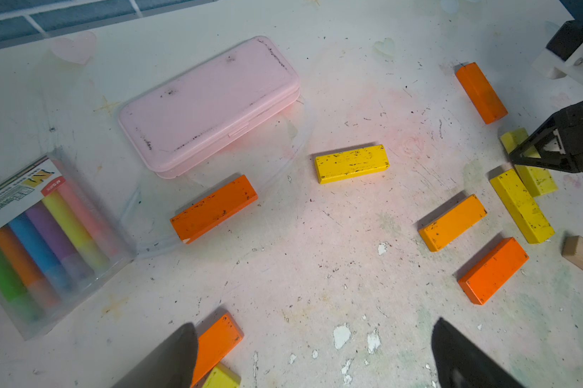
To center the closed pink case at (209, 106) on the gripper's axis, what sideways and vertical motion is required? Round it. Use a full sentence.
To line the gripper up with the closed pink case at (209, 106) in its own frame, it should move 12 centimetres left and 4 centimetres up.
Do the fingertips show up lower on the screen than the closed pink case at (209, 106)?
Yes.
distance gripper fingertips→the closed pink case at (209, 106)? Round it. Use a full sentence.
The gap between the jaw tips and the closed pink case at (209, 106) is about 25 centimetres.
